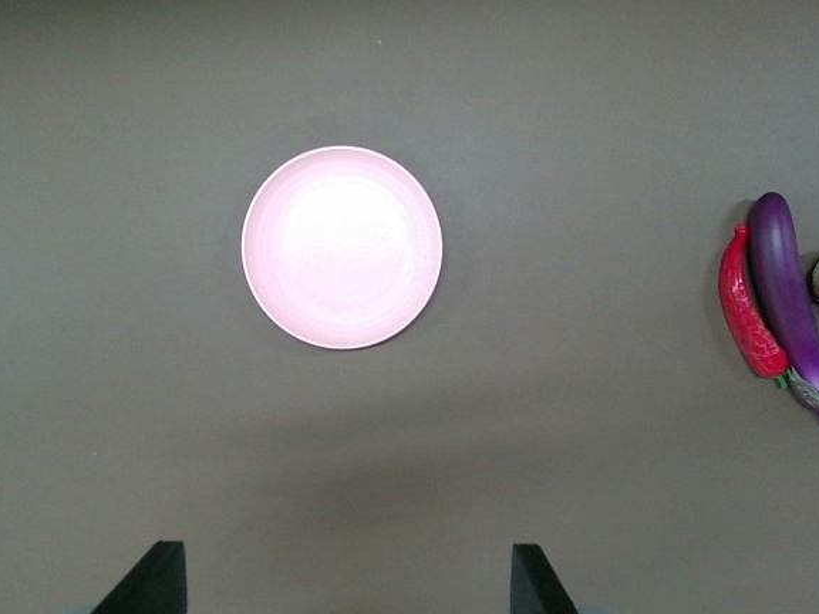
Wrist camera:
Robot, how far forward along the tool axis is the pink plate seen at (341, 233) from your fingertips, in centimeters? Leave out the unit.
40.5
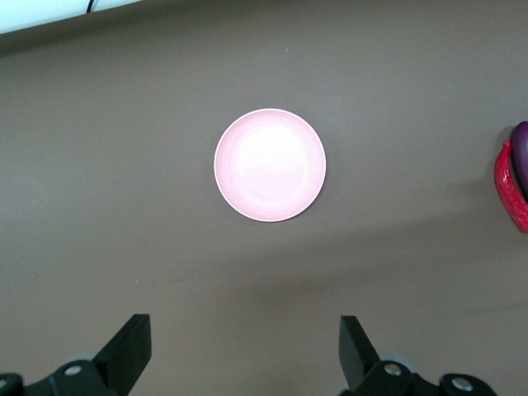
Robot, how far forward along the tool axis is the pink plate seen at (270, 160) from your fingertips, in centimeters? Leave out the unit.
42.2
